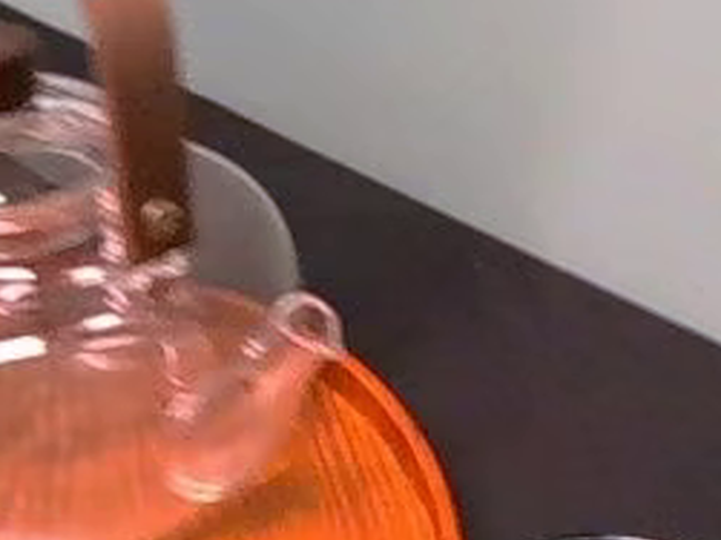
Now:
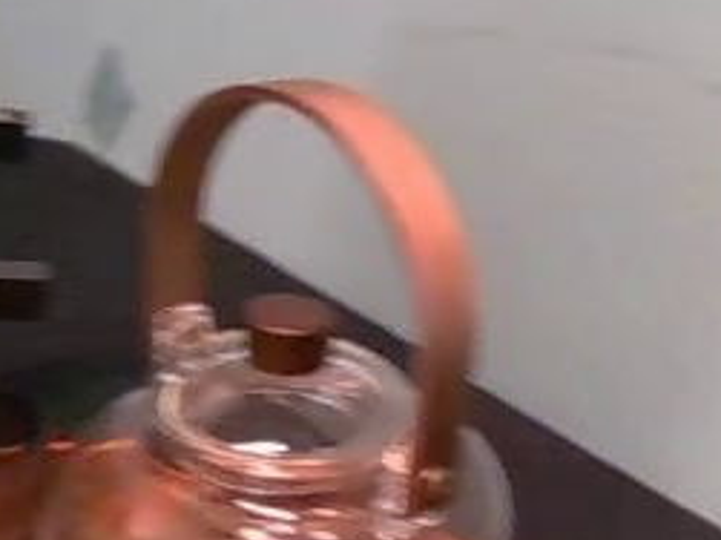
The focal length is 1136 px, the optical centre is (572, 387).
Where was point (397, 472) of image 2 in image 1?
[113, 210]
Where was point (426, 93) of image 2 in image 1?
out of view
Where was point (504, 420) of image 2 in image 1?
[348, 191]
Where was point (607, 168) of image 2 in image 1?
out of view
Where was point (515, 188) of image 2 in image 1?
out of view
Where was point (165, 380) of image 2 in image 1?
out of view
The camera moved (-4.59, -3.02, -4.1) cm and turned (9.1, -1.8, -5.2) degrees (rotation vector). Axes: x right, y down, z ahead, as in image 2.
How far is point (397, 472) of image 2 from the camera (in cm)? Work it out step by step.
Match in image 1: (113, 210)
Lens distortion: small
Corrected for the turn = (113, 210) rotated by (-9.1, 1.8, 5.2) degrees = (170, 355)
Shift in x = 170 - 397 = -227 px
Pixels from centre = 170 - 572 = -402 px
Depth = (focal length * move right - pixels from centre * move ahead) / shift = (1136 * (-4.59) - (-402) * (-4.1)) / (-227) = (-5214.24 - 1648.2) / (-227) = -6862.44 / (-227) = 30.2 cm
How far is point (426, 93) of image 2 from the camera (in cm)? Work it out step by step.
Match in image 1: out of view, so can't triangulate
Depth by eye ~ 57.5 cm
